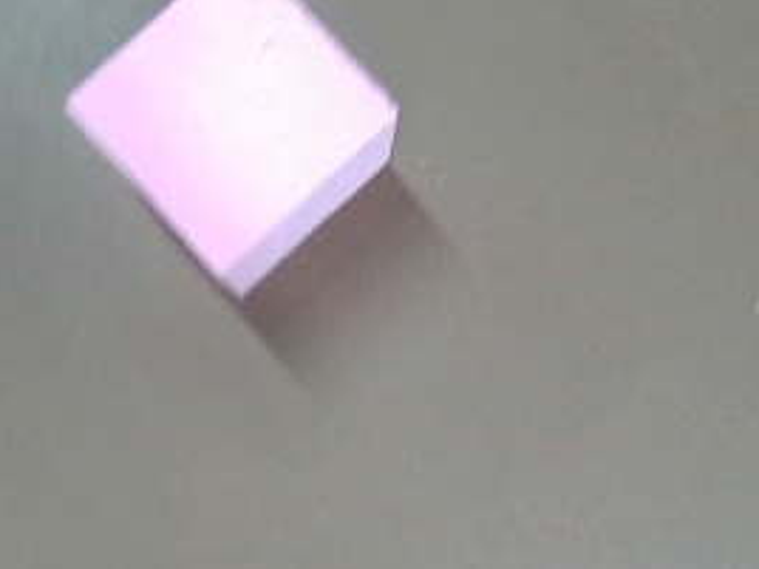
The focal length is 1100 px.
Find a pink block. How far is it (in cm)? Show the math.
Position in the image: (233, 108)
Opposite edges: (151, 199), (329, 37)
Size in pixels = √((329 - 151)² + (199 - 37)²) = 241 px
True size ≈ 6.1 cm
Distance = focal length × true size / size in pixels = 1100 × 6.1 / 241 = 27.8 cm
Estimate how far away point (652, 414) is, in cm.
33.9
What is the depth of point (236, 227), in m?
0.280
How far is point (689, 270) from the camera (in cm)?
33.9
